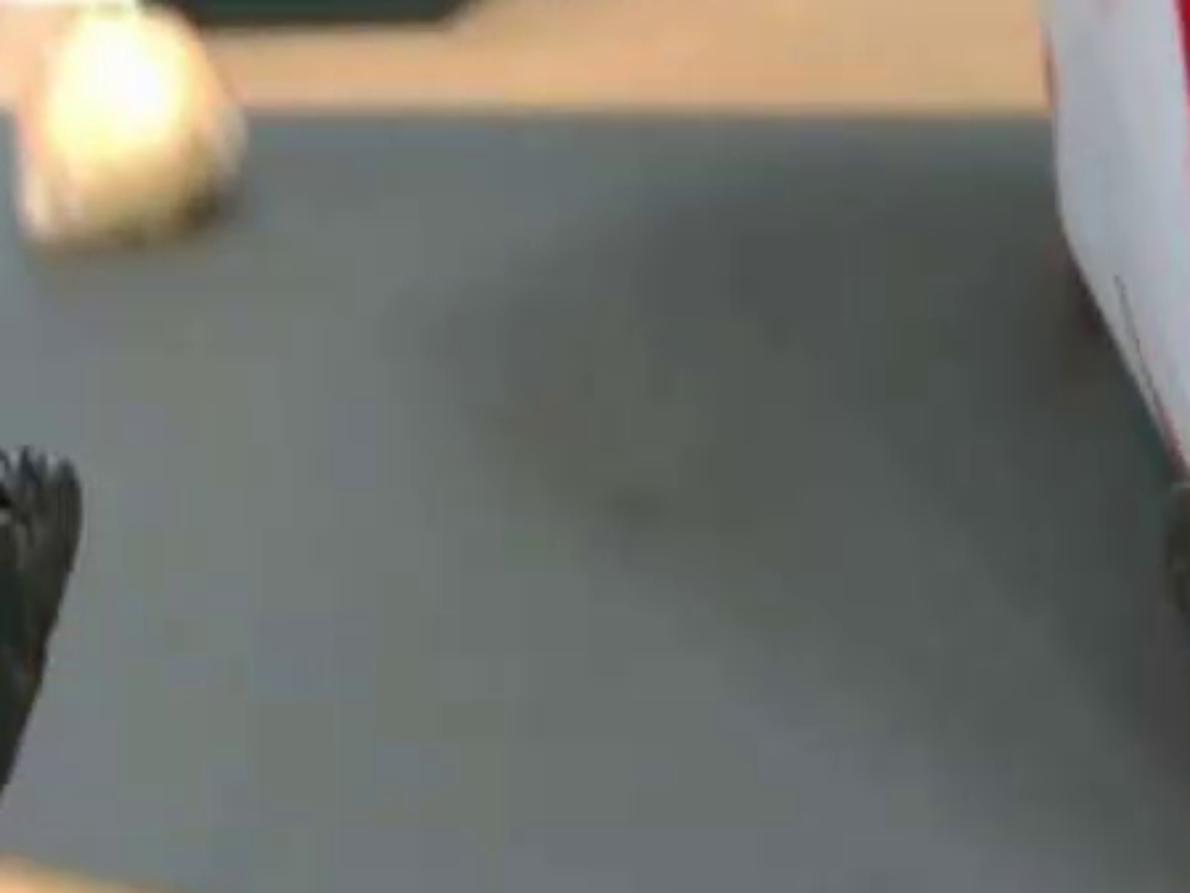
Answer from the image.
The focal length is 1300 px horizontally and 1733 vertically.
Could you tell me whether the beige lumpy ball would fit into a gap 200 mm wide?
Yes

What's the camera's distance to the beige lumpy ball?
Around 462 mm

